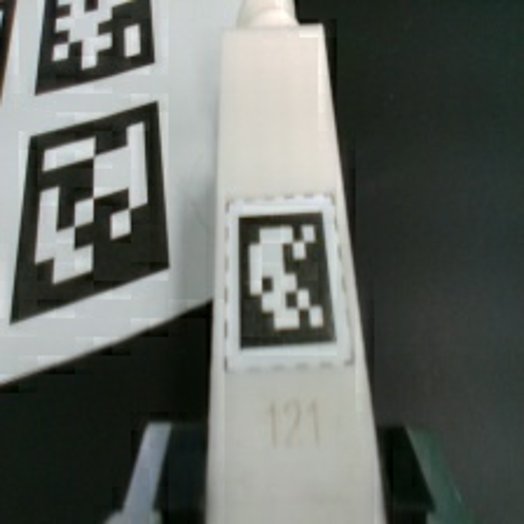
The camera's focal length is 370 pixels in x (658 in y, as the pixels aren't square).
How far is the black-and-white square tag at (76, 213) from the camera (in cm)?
12.5
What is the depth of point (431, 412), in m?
0.10
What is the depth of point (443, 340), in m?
0.11
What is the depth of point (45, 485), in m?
0.09
